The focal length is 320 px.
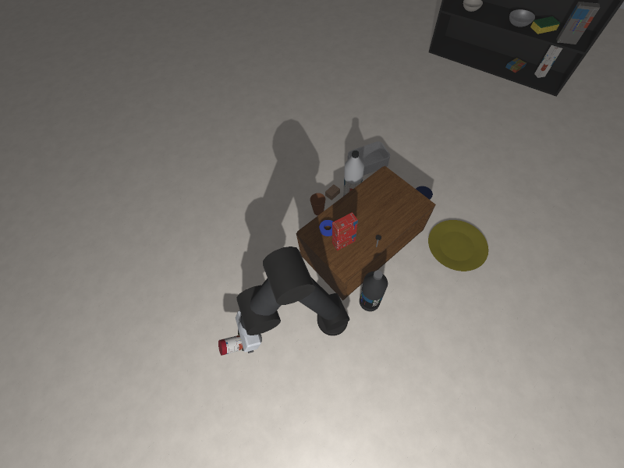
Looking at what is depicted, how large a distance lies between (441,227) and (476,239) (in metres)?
0.158

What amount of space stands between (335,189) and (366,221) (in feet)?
1.199

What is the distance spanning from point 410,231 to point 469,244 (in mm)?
266

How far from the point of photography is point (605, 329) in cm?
126.2

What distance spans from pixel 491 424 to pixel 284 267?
3.282 feet

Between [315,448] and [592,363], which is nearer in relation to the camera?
[315,448]

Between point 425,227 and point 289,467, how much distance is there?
1.125m

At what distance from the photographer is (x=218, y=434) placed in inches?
46.09

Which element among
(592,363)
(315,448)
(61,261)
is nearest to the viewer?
(315,448)

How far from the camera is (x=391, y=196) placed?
53.94 inches

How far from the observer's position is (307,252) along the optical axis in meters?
1.352

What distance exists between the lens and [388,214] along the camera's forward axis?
1326 mm

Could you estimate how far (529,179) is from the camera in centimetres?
162.5

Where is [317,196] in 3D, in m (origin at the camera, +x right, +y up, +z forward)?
(0.025, 0.180, 1.556)

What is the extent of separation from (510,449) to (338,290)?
0.793 m

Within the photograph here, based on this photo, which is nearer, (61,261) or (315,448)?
(315,448)

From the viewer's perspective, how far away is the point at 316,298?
2.966ft

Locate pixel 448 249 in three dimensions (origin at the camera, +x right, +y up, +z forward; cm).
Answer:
(62.1, -6.9, 146.4)

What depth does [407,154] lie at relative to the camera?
1.752m

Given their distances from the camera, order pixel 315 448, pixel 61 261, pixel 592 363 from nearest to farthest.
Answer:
pixel 315 448
pixel 592 363
pixel 61 261

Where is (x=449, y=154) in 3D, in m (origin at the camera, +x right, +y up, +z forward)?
(0.746, 0.433, 1.737)

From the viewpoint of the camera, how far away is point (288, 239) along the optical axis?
154.2cm

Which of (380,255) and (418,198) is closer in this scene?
(418,198)
